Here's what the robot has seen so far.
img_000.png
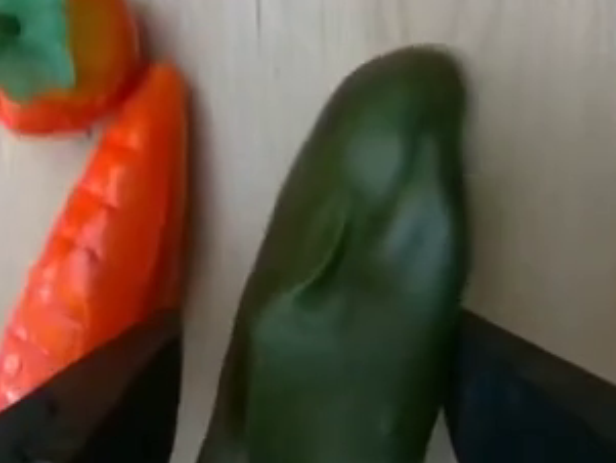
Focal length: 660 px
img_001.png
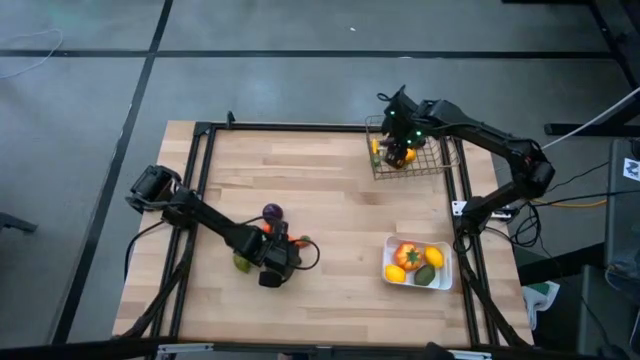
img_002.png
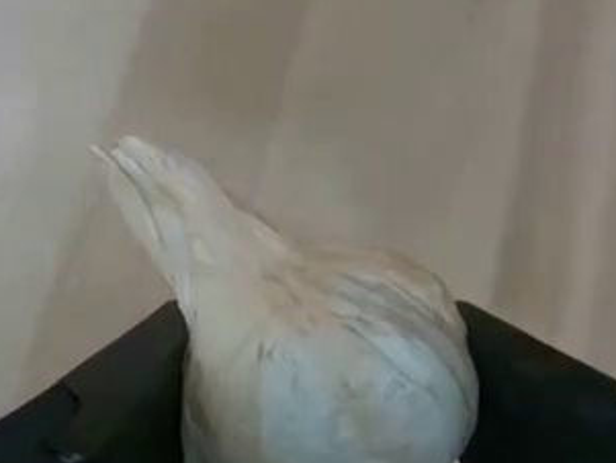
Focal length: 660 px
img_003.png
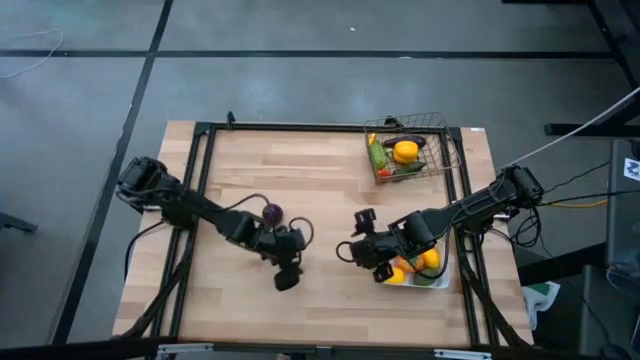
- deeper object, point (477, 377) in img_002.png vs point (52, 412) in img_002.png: point (477, 377) in img_002.png
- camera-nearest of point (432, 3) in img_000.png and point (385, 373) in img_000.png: point (385, 373) in img_000.png
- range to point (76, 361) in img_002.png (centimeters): 17
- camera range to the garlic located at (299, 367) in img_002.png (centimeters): 8
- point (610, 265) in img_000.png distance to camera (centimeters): 12
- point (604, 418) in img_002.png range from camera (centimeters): 7
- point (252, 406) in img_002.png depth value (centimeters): 8
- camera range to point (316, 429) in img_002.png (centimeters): 8
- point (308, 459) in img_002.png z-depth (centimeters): 8
